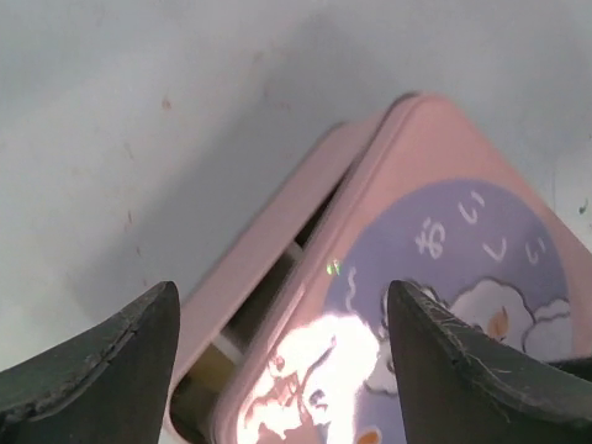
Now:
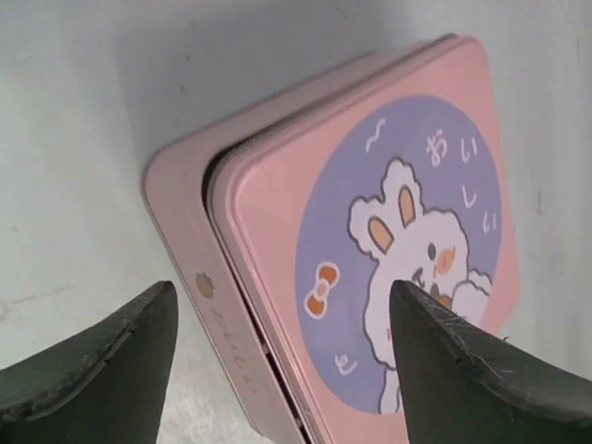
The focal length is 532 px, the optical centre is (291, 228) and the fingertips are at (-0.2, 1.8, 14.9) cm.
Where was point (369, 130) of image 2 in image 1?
[342, 289]
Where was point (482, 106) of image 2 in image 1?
[466, 153]
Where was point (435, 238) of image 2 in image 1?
[476, 317]
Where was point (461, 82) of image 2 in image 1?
[425, 155]
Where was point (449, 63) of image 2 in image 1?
[400, 153]
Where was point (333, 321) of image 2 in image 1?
out of view
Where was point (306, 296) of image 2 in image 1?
out of view
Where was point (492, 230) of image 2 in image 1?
[543, 253]
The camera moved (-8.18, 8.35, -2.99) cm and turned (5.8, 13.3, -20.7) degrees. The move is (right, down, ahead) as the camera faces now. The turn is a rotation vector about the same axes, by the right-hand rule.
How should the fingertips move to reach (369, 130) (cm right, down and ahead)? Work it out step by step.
In image 1: (342, 289)
Lens distortion: small
Corrected for the turn = (342, 289) rotated by (-5.8, -13.3, 20.7) degrees = (185, 336)
Parallax in y = 336 - 130 = 206 px
Pixels from centre = 336 - 228 = 108 px
Depth = (focal length · move down - pixels from centre · move ahead) / parallax = (532 · 8.35 - 108 · (-2.99)) / 206 = (4442.2 - (-322.92)) / 206 = 4765.12 / 206 = 23.1 cm
Right of the camera = (x - centre x) · depth / focal length = (369 - 291) · 23.1 / 532 = 3.4 cm
Down from the camera = (y - centre y) · depth / focal length = (130 - 228) · 23.1 / 532 = -4.3 cm
Offset = (right, down, depth) - fingertips = (3.4, -4.3, 23.1) - (-0.2, 1.8, 14.9) = (3.6, -6.1, 8.2) cm
Would the fingertips close on that exact spot? no
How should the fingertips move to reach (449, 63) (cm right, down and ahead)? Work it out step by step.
In image 1: (400, 153)
Lens distortion: small
Corrected for the turn = (400, 153) rotated by (-5.8, -13.3, 20.7) degrees = (287, 228)
Parallax in y = 228 - 63 = 165 px
Pixels from centre = 228 - 228 = 0 px
Depth = (focal length · move down - pixels from centre · move ahead) / parallax = (532 · 8.35 - 0 · (-2.99)) / 165 = (4442.2 - 0) / 165 = 4442.2 / 165 = 26.9 cm
Right of the camera = (x - centre x) · depth / focal length = (449 - 291) · 26.9 / 532 = 8.0 cm
Down from the camera = (y - centre y) · depth / focal length = (63 - 228) · 26.9 / 532 = -8.3 cm
Offset = (right, down, depth) - fingertips = (8.0, -8.3, 26.9) - (-0.2, 1.8, 14.9) = (8.2, -10.1, 12.0) cm
Would the fingertips close on that exact spot? no
